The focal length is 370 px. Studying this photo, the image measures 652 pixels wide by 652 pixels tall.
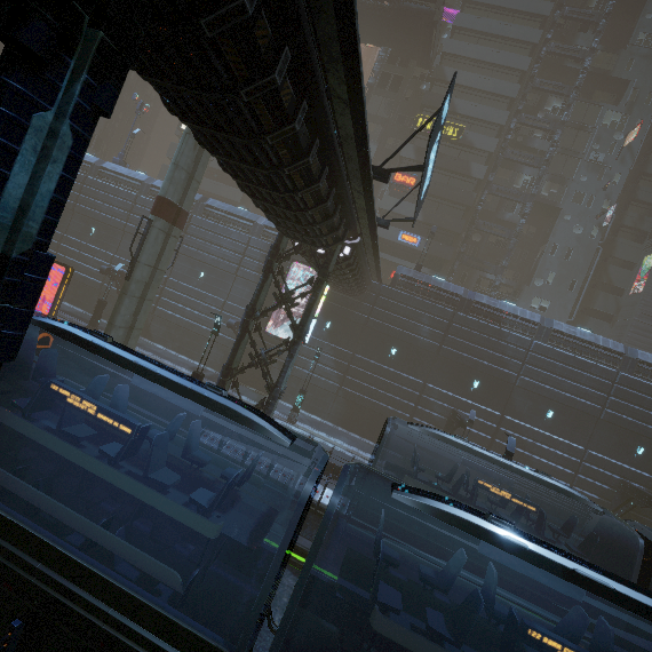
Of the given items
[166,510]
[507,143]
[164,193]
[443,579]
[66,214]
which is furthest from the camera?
[507,143]

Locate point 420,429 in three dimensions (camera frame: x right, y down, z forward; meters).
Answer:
(3.24, 3.55, 12.56)

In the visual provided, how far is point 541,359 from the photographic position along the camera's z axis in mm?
27125

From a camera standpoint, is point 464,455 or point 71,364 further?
point 464,455

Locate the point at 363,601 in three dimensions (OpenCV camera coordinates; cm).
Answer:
(60, 444, 587)

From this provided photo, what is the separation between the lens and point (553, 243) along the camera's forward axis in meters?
39.3

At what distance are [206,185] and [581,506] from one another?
48.9 meters

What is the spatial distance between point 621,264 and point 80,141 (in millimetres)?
50085

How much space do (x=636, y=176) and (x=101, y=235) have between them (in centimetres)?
5633

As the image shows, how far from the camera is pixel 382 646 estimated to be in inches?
293

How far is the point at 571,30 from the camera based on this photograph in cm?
4052

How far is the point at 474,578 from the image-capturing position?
36.0 feet

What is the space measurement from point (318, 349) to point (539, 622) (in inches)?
752

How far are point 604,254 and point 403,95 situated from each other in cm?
2861

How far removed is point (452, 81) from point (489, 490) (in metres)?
11.8

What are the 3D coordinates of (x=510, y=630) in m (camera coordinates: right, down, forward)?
(2.76, 4.55, 5.45)

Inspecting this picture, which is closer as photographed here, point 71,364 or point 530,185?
point 71,364

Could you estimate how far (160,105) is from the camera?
64.1 metres

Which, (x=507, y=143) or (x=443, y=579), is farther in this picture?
(x=507, y=143)

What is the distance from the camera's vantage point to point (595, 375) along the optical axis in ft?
87.4

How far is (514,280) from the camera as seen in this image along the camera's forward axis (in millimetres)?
44075

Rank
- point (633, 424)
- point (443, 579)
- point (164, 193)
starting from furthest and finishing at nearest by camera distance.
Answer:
1. point (633, 424)
2. point (164, 193)
3. point (443, 579)

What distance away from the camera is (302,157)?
8745mm
